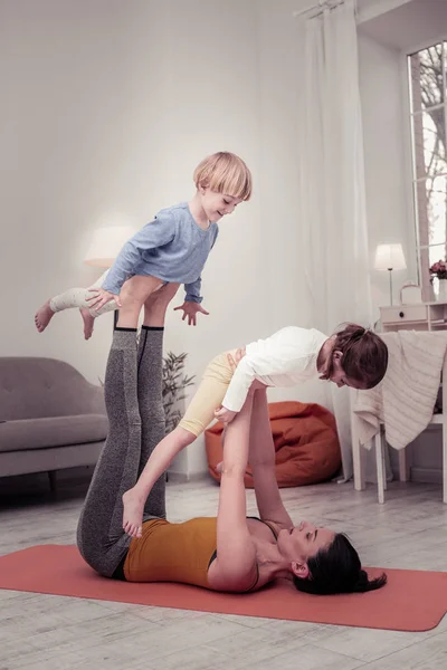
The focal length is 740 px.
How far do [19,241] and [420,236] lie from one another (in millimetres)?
2626

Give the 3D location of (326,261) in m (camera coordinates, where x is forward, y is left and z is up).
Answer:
(4.73, -0.66, 0.47)

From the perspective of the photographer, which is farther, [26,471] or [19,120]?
[19,120]

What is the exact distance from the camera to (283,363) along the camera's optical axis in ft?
7.30

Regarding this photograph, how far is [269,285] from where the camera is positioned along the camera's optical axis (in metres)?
5.30

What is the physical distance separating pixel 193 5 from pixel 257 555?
415cm

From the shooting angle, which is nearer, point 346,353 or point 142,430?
point 346,353

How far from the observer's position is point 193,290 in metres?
2.87

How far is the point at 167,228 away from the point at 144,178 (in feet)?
9.68

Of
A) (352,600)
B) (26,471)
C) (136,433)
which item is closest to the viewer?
(352,600)

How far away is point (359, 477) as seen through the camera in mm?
4184

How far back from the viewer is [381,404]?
3.82 meters

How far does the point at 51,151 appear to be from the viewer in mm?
5070

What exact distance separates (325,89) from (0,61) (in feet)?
6.99

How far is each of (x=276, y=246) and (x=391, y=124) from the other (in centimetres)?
111

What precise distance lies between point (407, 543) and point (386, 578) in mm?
637

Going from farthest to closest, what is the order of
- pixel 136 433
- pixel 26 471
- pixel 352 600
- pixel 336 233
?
pixel 336 233
pixel 26 471
pixel 136 433
pixel 352 600

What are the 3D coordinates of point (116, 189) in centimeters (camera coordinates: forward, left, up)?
(530, 76, 104)

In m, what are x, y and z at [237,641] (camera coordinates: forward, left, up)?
(1.76, -0.03, -0.73)

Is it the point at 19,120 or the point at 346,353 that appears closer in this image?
the point at 346,353

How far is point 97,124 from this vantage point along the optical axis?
528 cm

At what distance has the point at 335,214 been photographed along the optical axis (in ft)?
15.4

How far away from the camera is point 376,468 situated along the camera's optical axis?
444cm
